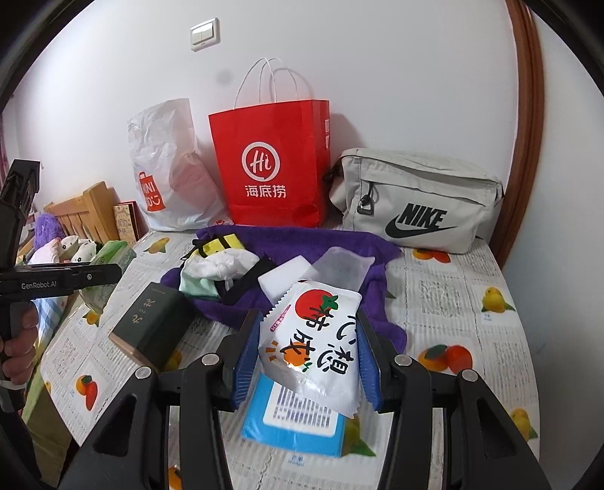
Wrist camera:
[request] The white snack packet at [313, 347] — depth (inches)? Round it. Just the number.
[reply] 4
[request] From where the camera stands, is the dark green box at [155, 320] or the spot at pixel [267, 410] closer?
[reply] spot at pixel [267, 410]
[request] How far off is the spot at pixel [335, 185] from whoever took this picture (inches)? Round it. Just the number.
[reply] 19
